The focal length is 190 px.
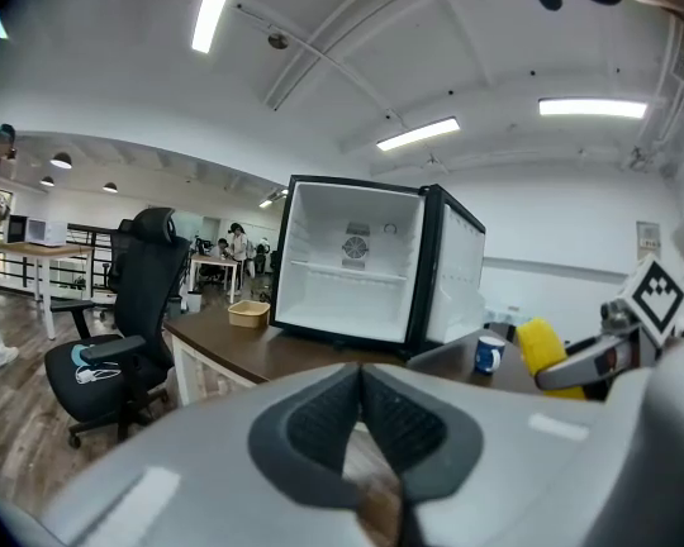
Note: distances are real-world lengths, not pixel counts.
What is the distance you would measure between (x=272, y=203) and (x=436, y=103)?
449.6cm

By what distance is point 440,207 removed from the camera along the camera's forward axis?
1.484 ft

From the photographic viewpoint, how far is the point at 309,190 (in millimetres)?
564

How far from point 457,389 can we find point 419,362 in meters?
0.489

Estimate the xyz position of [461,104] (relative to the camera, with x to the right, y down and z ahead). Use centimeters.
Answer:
(156.9, -228.1, 176.3)

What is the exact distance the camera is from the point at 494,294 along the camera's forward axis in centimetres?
265.6

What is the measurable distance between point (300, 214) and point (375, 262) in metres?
0.328

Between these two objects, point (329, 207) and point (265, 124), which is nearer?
point (329, 207)

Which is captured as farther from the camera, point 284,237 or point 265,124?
point 265,124

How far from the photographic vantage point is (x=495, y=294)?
2643 mm

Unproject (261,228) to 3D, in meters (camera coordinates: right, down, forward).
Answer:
(-2.237, -1.239, 5.052)

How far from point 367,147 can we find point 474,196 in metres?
2.229

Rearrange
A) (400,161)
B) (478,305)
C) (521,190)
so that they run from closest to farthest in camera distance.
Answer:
(478,305), (521,190), (400,161)

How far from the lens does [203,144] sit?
6.751 ft

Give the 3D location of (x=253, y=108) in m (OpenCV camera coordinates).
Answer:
(-1.442, -2.615, 2.341)

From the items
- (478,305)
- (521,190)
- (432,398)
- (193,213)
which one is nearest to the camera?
(432,398)

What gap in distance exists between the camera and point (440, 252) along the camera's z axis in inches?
18.33

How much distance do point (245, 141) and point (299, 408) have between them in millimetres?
3472

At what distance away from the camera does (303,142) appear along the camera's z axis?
304.2cm

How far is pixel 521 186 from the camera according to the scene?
2.304 m

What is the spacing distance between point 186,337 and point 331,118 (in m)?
3.632

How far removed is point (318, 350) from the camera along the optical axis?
507 mm

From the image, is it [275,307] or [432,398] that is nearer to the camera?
[432,398]
